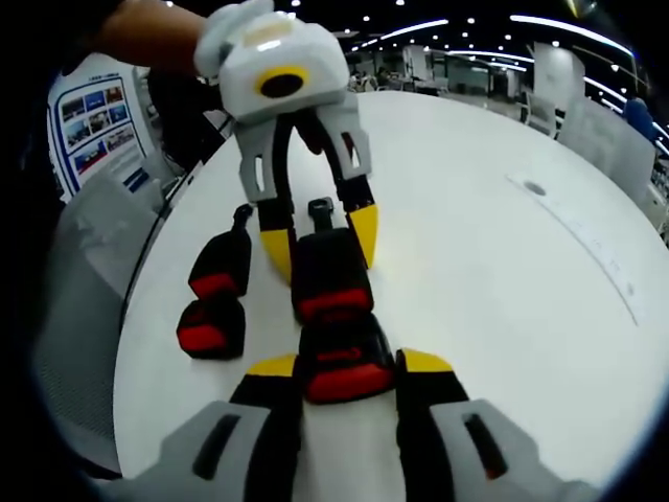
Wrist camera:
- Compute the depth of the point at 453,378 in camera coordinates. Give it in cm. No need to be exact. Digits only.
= 7
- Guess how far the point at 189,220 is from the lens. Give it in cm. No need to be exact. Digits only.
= 30
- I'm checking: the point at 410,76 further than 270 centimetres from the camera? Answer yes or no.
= Yes.
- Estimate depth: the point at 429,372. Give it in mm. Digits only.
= 77
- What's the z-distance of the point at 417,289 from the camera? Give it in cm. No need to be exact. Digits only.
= 15
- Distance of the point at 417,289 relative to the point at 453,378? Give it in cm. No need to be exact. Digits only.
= 9
